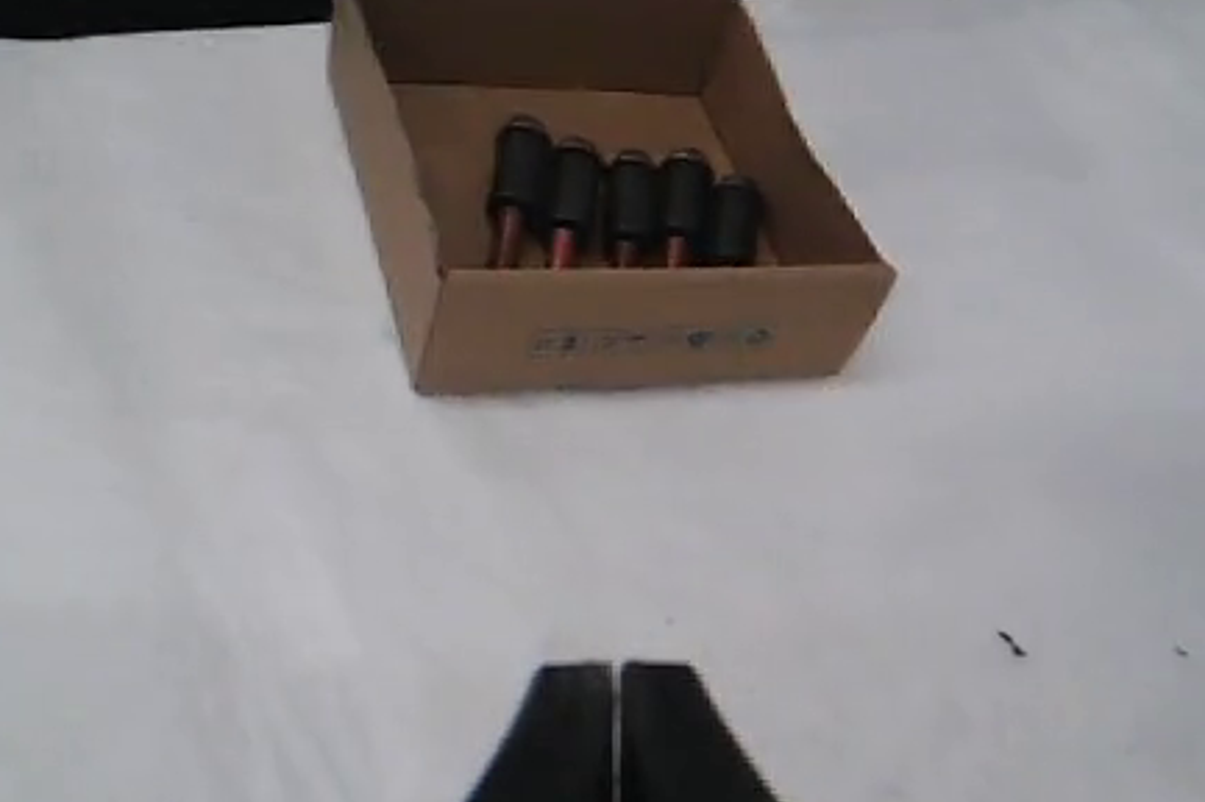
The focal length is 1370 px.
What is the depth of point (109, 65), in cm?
47.1
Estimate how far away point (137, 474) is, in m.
0.375
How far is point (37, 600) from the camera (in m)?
0.347
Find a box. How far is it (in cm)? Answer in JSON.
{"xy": [655, 332], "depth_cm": 41.8}
